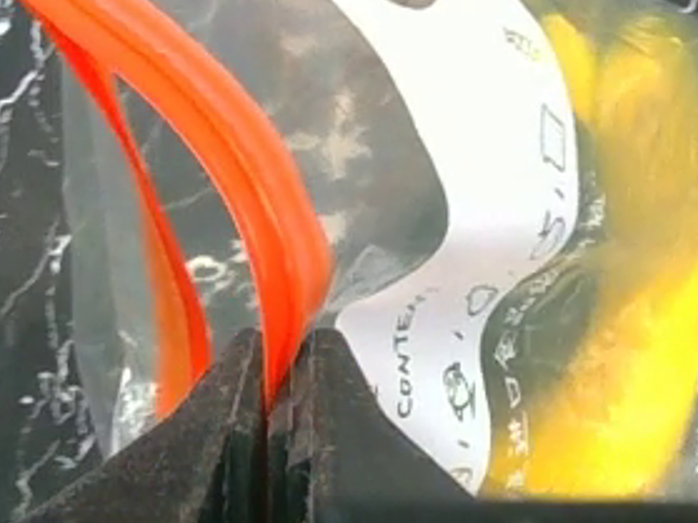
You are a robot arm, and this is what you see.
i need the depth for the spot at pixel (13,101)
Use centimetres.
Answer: 46.1 centimetres
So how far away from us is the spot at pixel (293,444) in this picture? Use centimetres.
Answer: 10.8 centimetres
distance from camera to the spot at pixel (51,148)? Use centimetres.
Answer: 45.2 centimetres
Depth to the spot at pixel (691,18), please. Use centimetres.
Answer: 42.3 centimetres
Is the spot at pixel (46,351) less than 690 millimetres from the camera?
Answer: Yes
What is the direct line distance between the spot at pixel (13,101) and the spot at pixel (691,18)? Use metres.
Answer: 0.282 metres
